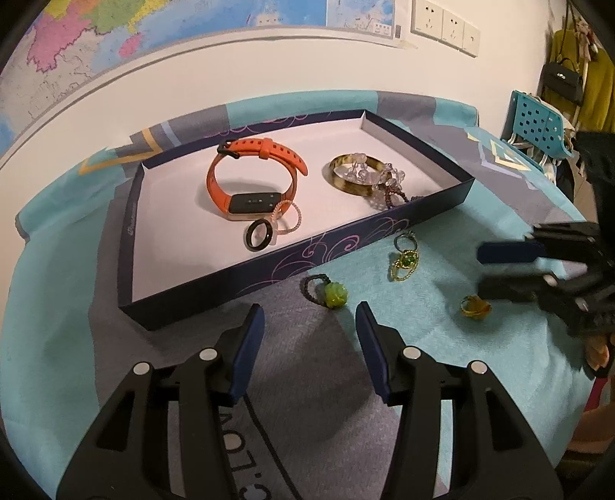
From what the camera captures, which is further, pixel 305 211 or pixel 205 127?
pixel 205 127

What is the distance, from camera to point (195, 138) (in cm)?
27.3

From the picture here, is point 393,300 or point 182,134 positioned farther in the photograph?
point 182,134

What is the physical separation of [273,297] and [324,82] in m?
0.34

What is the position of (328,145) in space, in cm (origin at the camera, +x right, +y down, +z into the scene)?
(2.2, -12.3, 26.3)

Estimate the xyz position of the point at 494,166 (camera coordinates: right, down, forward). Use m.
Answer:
(0.295, -0.131, 0.272)

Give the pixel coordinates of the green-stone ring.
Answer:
(327,292)

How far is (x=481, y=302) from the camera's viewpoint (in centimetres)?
12.5

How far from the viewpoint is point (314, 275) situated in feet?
0.49

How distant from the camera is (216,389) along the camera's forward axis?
0.06 meters

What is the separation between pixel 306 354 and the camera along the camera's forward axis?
0.12 meters

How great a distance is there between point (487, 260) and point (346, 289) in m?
0.12

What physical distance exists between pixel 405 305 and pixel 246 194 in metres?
0.14

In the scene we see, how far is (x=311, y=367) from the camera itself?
0.371ft

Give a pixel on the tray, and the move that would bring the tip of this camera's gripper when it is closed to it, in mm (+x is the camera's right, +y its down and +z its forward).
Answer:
[308,265], offset (0, -24, 16)

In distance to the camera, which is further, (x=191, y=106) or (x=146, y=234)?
(x=191, y=106)

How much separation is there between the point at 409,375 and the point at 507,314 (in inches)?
5.07

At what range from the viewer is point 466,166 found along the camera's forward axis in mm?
257

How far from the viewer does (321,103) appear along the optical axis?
0.32m
